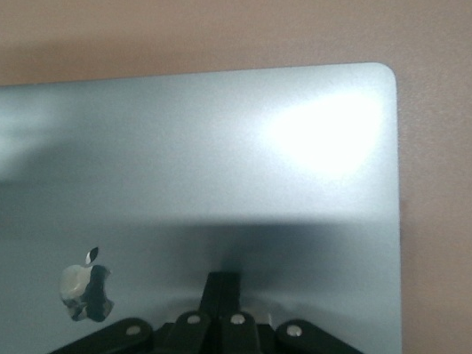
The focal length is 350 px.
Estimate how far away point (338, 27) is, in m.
0.17
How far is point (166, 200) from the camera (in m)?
0.16
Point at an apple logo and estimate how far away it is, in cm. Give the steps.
Location: (82, 284)
Edges: (75, 265), (103, 320)
Size in pixels = √((103 − 75)² + (320 − 265)²) = 62 px
Real size ≈ 3.0 cm
Distance = focal length × real size ÷ size in pixels = 350 × 3.0 ÷ 62 = 16.9 cm
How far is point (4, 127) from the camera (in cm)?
17.5
